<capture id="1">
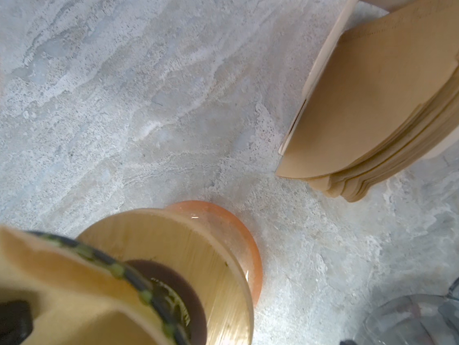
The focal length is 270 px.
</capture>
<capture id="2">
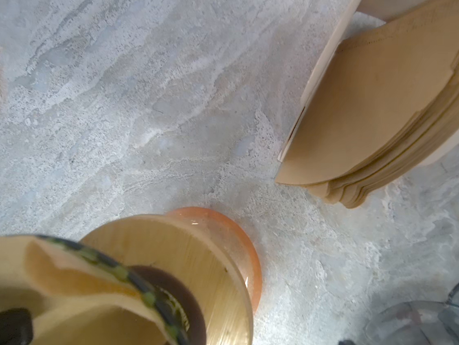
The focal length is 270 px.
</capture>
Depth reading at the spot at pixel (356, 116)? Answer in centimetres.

15.6 cm

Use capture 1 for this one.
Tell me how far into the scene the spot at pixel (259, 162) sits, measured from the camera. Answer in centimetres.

21.5 cm

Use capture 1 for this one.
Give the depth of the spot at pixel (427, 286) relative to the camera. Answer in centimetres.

18.4 cm

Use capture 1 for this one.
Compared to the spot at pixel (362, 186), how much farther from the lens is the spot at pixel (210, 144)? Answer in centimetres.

6.8 cm

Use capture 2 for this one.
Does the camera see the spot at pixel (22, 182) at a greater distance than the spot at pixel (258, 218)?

yes

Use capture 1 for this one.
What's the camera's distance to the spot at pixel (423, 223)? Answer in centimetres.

18.5 cm

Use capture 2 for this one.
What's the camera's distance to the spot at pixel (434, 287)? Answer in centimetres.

18.2 cm

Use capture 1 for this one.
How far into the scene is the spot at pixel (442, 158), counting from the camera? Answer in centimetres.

18.2 cm

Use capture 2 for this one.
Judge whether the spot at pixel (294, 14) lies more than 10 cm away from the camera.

yes

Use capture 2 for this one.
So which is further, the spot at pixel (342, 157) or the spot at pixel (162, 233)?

the spot at pixel (342, 157)

